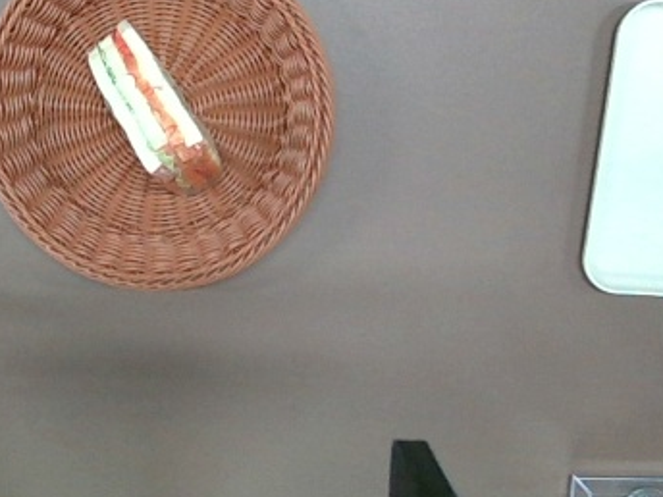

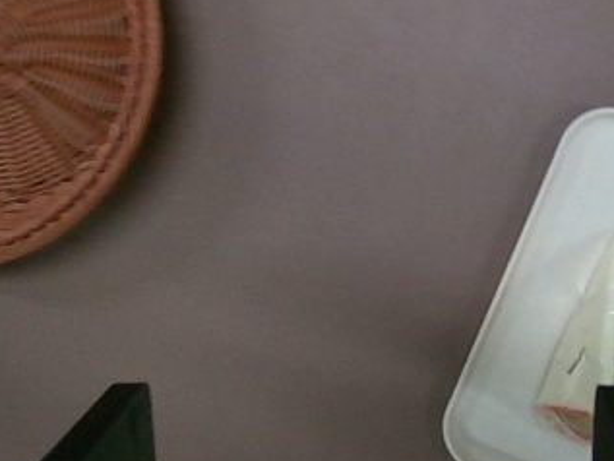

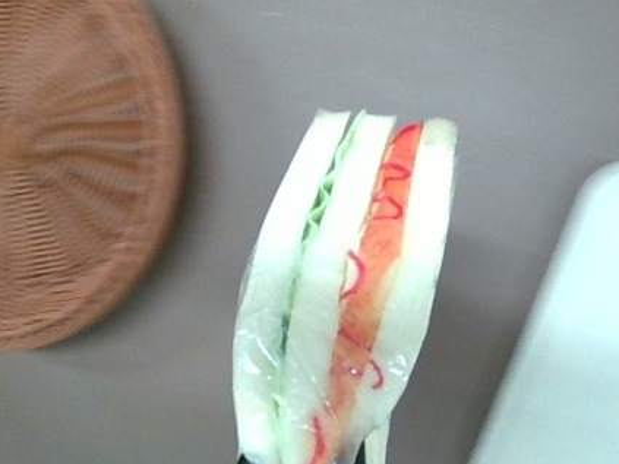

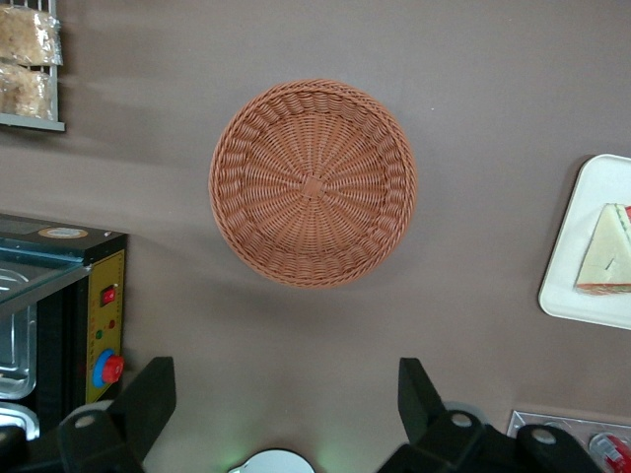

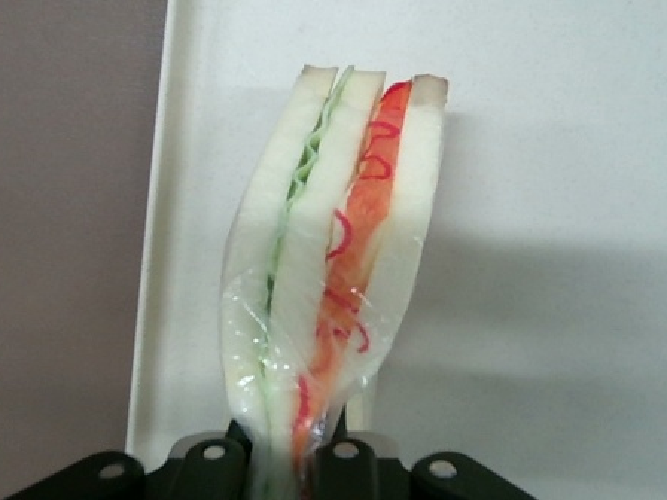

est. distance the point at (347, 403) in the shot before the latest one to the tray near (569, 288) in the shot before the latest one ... 16 in
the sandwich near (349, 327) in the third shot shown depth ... 5 in
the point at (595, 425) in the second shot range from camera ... 6 in
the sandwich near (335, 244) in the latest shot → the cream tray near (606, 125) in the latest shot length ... 5 in
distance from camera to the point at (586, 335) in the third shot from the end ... 14 in
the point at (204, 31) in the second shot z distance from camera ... 21 in
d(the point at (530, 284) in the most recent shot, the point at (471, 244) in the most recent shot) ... 1 in
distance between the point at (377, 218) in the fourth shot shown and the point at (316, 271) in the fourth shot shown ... 5 in
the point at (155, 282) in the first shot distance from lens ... 24 in
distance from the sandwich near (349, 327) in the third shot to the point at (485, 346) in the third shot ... 11 in
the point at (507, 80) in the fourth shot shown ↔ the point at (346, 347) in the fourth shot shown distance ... 19 in
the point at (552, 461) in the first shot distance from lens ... 30 in
